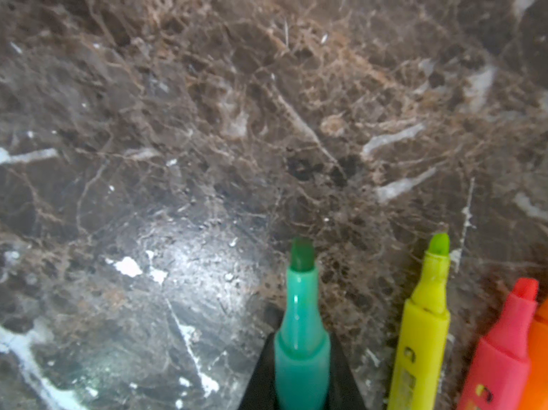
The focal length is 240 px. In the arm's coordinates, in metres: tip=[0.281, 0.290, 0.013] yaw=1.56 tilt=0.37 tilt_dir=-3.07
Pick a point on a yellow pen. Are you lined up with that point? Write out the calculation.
Yellow pen: at (426, 318)
Where the gripper would land: (303, 346)
Offset right in the picture ~ 0.043 m
Offset up in the picture ~ 0.016 m
Picture right, in the arm's axes = (cos(yaw), sin(yaw)) = (cos(1.56), sin(1.56)) = (0.011, 1.000)
Picture up, in the arm's axes = (-sin(yaw), cos(yaw)) = (-1.000, 0.011)
Move = offset right * picture right + offset up * picture up = 0.043 * (0.011, 1.000) + 0.016 * (-1.000, 0.011) = (-0.016, 0.043) m
New position = tip + move = (0.281, 0.290) + (-0.016, 0.043) = (0.265, 0.333) m
Distance to move = sqrt((-0.016)**2 + 0.043**2) = 0.046 m
Lined up (within 0.02 m)? 0.046 >= 0.02, so no
